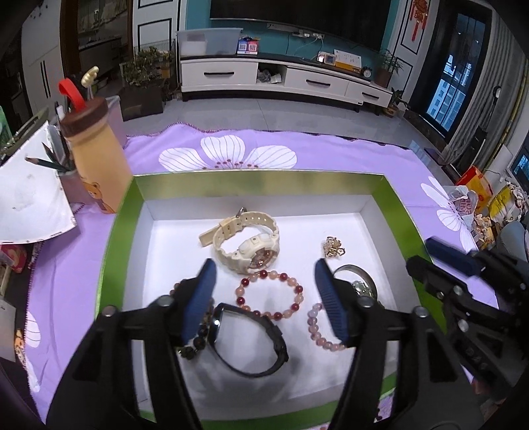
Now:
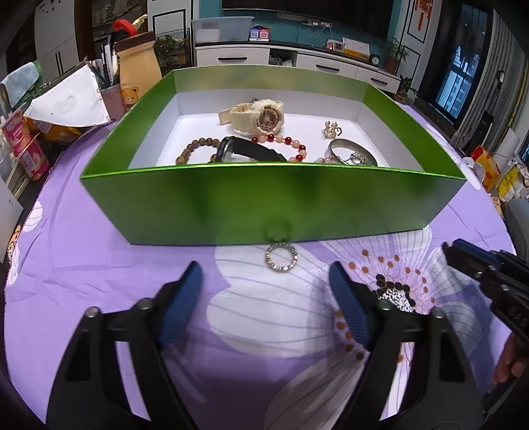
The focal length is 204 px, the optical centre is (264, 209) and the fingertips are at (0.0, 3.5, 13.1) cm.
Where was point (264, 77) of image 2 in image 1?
[253, 183]
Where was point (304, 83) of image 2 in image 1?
[302, 186]
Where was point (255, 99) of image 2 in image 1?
[243, 211]
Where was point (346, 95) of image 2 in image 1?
[351, 191]
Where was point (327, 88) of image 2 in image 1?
[329, 187]
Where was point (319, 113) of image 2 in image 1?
[319, 212]
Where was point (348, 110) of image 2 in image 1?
[352, 204]
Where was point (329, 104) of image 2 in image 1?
[331, 201]
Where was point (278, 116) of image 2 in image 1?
[273, 252]
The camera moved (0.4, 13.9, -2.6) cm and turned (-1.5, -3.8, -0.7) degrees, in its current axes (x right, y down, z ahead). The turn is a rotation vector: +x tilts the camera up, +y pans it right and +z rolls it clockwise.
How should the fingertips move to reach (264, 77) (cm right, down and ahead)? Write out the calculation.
Match in image 1: (253, 183)
Lens distortion: too large to triangulate
Estimated depth: about 22.1 cm
Right of the camera: about -0.1 cm
Down from the camera: about -16.9 cm
Offset = (right, down, depth) - fingertips = (-0.1, -16.9, 22.1) - (0.0, 3.5, 13.1) = (-0.1, -20.4, 9.0) cm
Between the fingers? no
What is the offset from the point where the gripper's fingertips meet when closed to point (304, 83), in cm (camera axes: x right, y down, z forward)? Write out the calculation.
Match in image 1: (302, 186)
Lens distortion: too large to triangulate
Estimated depth: about 23.0 cm
Right of the camera: about 5.3 cm
Down from the camera: about -16.7 cm
Offset = (right, down, depth) - fingertips = (5.3, -16.7, 23.0) - (0.0, 3.5, 13.1) = (5.3, -20.2, 9.9) cm
Between the fingers? no
